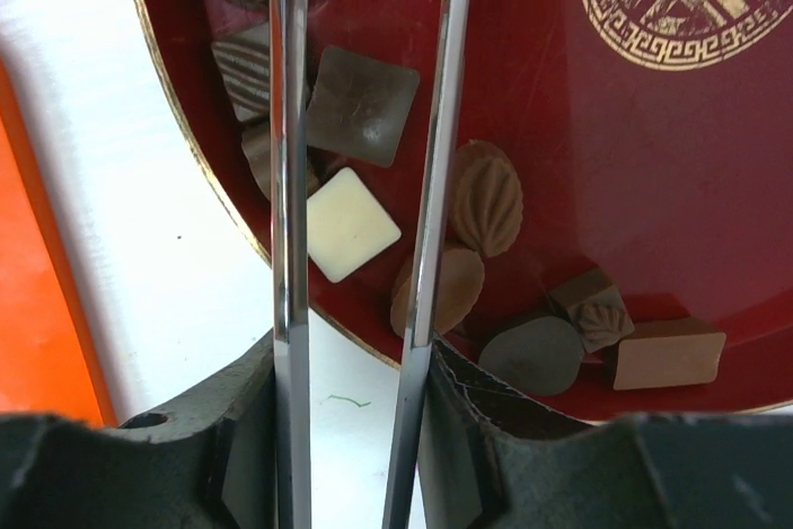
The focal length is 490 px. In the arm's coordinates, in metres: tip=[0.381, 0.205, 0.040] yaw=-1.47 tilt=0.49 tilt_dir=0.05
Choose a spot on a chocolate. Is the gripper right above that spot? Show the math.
Chocolate: pixel (364, 89)
Going straight down, the gripper lands at: (351, 318)
Gap right in the image: about 0.004 m
Gap up in the image: about 0.068 m
Image right, in the arm's axes = (cos(yaw), sin(yaw)) = (cos(-1.47), sin(-1.47)) = (0.101, -0.995)
Image up, in the arm's axes = (-sin(yaw), cos(yaw)) = (0.995, 0.101)
Move = gap right * image right + gap up * image up = 0.004 * (0.101, -0.995) + 0.068 * (0.995, 0.101) = (0.068, 0.003) m
Goal = tip + move = (0.381, 0.205) + (0.068, 0.003) = (0.449, 0.208) m
Distance to move = sqrt(0.068^2 + 0.003^2) = 0.068 m
Lined up (within 0.02 m)? 0.068 >= 0.02, so no
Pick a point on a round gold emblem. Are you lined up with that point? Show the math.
Round gold emblem: pixel (673, 34)
Going straight down, the gripper lands at: (351, 318)
Gap right in the image: about 0.095 m
Gap up in the image: about 0.083 m
Image right, in the arm's axes = (cos(yaw), sin(yaw)) = (cos(-1.47), sin(-1.47)) = (0.101, -0.995)
Image up, in the arm's axes = (-sin(yaw), cos(yaw)) = (0.995, 0.101)
Move = gap right * image right + gap up * image up = 0.095 * (0.101, -0.995) + 0.083 * (0.995, 0.101) = (0.092, -0.086) m
Goal = tip + move = (0.381, 0.205) + (0.092, -0.086) = (0.473, 0.119) m
Distance to move = sqrt(0.092^2 + (-0.086)^2) = 0.126 m
Lined up (within 0.02 m)? 0.126 >= 0.02, so no
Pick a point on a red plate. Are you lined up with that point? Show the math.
Red plate: pixel (657, 113)
Going straight down, the gripper lands at: (351, 318)
Gap right in the image: about 0.096 m
Gap up in the image: about 0.061 m
Image right, in the arm's axes = (cos(yaw), sin(yaw)) = (cos(-1.47), sin(-1.47)) = (0.101, -0.995)
Image up, in the arm's axes = (-sin(yaw), cos(yaw)) = (0.995, 0.101)
Move = gap right * image right + gap up * image up = 0.096 * (0.101, -0.995) + 0.061 * (0.995, 0.101) = (0.070, -0.089) m
Goal = tip + move = (0.381, 0.205) + (0.070, -0.089) = (0.451, 0.116) m
Distance to move = sqrt(0.070^2 + (-0.089)^2) = 0.113 m
Lined up (within 0.02 m)? 0.113 >= 0.02, so no
